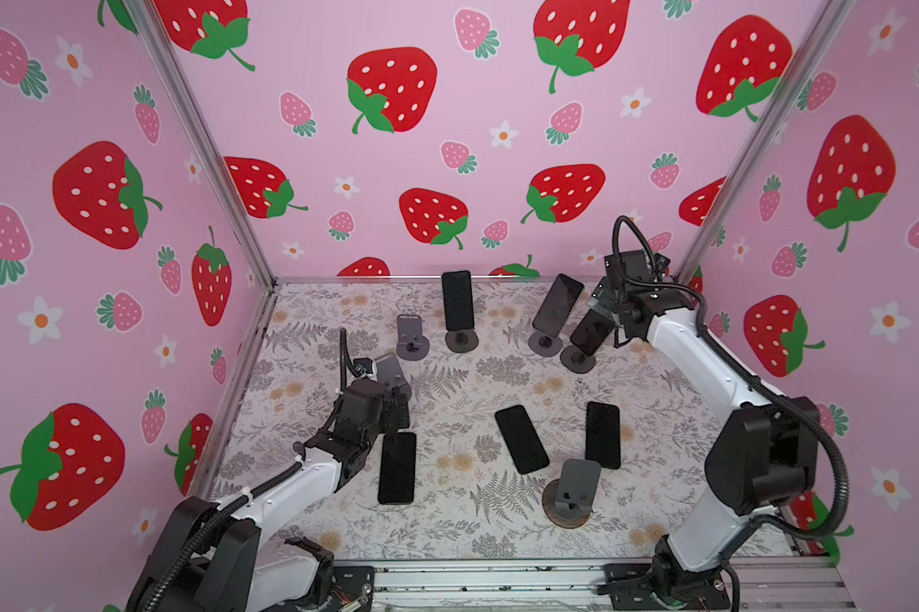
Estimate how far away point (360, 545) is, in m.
0.805
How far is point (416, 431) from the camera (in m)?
0.947
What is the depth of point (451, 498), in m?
0.858
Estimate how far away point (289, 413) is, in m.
0.976
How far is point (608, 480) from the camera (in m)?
0.878
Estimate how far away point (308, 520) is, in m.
0.831
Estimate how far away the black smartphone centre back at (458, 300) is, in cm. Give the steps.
Endpoints: (456, 270), (459, 331)
Real size ≈ 14.5 cm
Apparent size = √((459 − 456)² + (331 − 270)²) = 61 px
Focal length ≈ 430 px
Depth = focal length × real size / apparent size = 430 × 14.5 / 61 = 102.2 cm
